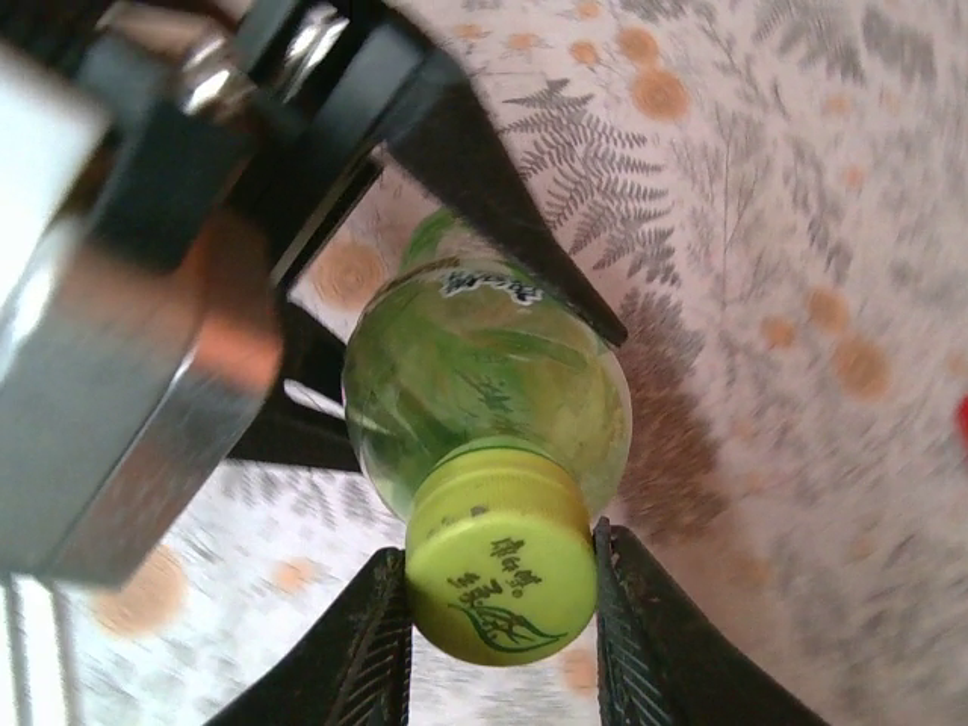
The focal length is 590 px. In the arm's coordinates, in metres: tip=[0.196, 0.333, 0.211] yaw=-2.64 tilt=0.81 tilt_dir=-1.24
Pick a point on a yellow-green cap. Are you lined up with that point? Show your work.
Yellow-green cap: pixel (499, 536)
Where the gripper would land if lowered straight down: (423, 565)
Gap right in the image ≈ -0.002 m
Gap up in the image ≈ 0.005 m
Image right, in the arm's axes = (cos(yaw), sin(yaw)) = (cos(-2.64), sin(-2.64)) = (-0.877, -0.481)
Image up, in the arm's axes = (-sin(yaw), cos(yaw)) = (0.481, -0.877)
Move = gap right × image right + gap up × image up = -0.002 × (-0.877, -0.481) + 0.005 × (0.481, -0.877) = (0.004, -0.003) m
Target = tip + move = (0.196, 0.333) + (0.004, -0.003) = (0.200, 0.330) m
Distance to move = √(0.004² + (-0.003)²) = 0.005 m
Lined up (within 0.02 m)? 0.005 < 0.02, so yes
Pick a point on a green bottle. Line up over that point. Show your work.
Green bottle: pixel (489, 409)
Where the gripper would land if lowered straight down: (423, 565)
Gap right in the image ≈ 0.000 m
Gap up in the image ≈ 0.029 m
Image right, in the arm's axes = (cos(yaw), sin(yaw)) = (cos(-2.64), sin(-2.64)) = (-0.877, -0.481)
Image up, in the arm's axes = (-sin(yaw), cos(yaw)) = (0.481, -0.877)
Move = gap right × image right + gap up × image up = 0.000 × (-0.877, -0.481) + 0.029 × (0.481, -0.877) = (0.014, -0.025) m
Target = tip + move = (0.196, 0.333) + (0.014, -0.025) = (0.210, 0.308) m
Distance to move = √(0.014² + (-0.025)²) = 0.029 m
Lined up before moving (within 0.02 m)? 0.029 ≥ 0.02, so no
